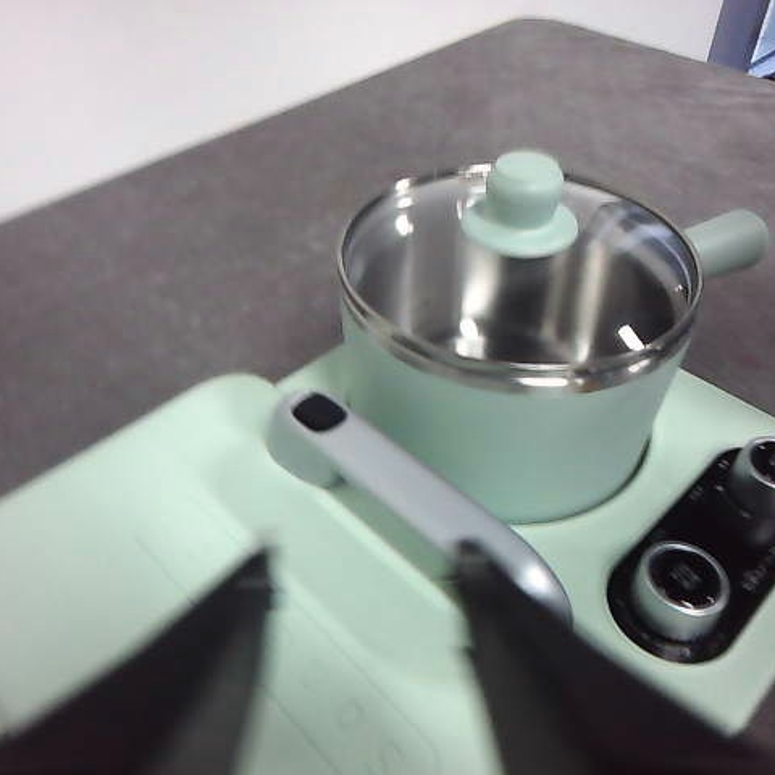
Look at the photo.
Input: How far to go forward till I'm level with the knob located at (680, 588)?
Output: 131 mm along the approach axis.
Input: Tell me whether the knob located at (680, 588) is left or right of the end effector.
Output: Should be right.
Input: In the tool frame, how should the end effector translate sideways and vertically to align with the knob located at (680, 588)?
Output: Move the gripper 124 mm right and 105 mm down.
